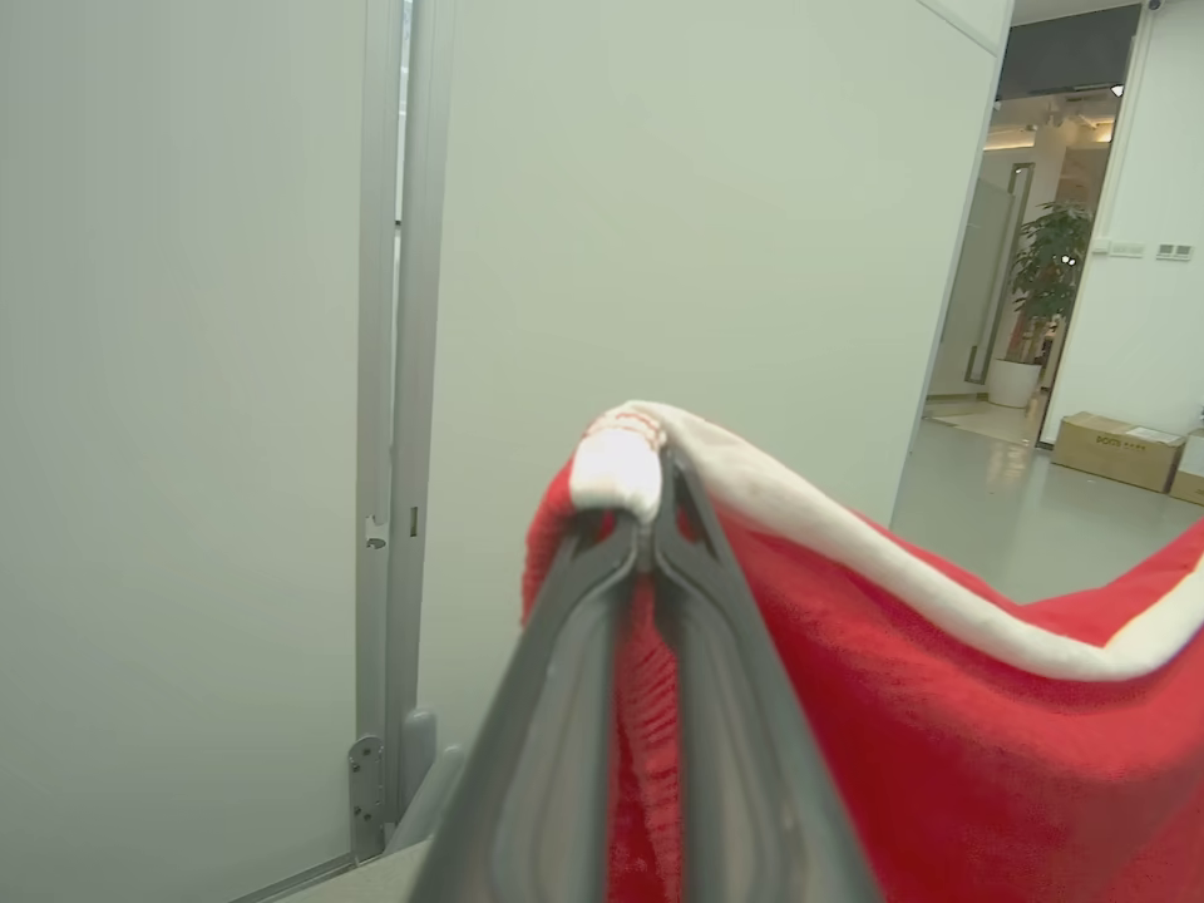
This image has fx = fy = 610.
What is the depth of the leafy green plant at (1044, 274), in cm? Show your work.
Physical size ≈ 108.2 cm
Edges: (1023, 362), (1063, 202)
Size in the image = √((1063 - 1023)² + (362 - 202)²) = 165 px
Depth = focal length × physical size / size in the image = 610 × 108.2 / 165 = 400.0 cm
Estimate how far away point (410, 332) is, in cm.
59.5
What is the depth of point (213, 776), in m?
0.551
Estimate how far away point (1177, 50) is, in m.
2.787
